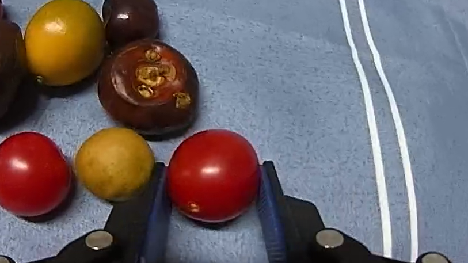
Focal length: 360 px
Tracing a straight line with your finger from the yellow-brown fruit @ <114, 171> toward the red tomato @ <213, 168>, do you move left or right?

right

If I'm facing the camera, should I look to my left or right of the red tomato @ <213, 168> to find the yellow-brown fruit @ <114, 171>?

right

